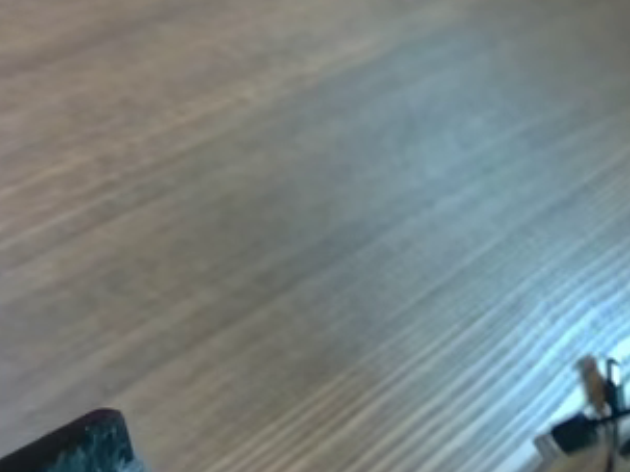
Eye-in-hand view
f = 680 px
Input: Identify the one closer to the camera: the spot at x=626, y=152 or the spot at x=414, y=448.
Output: Closer: the spot at x=414, y=448
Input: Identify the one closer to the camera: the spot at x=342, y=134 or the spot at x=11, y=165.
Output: Closer: the spot at x=11, y=165
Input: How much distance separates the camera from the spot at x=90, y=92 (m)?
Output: The spot at x=90, y=92 sits about 0.302 m away.
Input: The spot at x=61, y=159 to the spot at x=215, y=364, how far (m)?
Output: The distance is about 0.106 m.
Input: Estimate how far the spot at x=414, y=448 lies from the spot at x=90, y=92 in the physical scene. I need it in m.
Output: About 0.222 m, straight-line.
